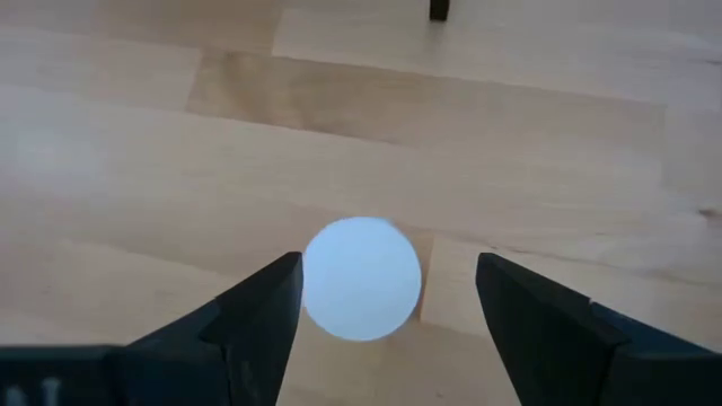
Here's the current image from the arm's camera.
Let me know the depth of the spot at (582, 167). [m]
0.195 metres
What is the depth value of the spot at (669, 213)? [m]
0.184 metres
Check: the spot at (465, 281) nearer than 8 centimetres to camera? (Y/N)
N
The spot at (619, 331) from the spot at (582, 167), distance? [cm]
15.9 centimetres
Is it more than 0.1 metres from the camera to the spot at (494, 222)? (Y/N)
Y
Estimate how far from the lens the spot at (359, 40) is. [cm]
23.2 centimetres
